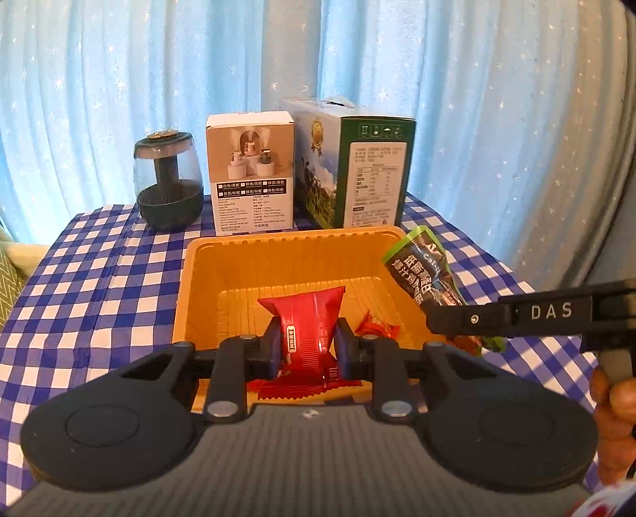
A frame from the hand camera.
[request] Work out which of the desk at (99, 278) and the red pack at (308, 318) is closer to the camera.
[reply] The red pack
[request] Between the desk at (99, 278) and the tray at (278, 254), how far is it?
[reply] ~28.1 centimeters
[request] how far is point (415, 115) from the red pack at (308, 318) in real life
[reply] ~67.1 centimeters
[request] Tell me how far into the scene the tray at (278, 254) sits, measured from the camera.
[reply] ~35.8 centimeters
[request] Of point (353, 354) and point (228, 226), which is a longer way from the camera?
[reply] Point (228, 226)
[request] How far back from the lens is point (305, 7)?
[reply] ~45.3 centimeters
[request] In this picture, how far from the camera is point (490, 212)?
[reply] ~80.1 centimeters
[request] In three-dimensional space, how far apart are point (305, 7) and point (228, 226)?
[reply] ~47.3 centimeters
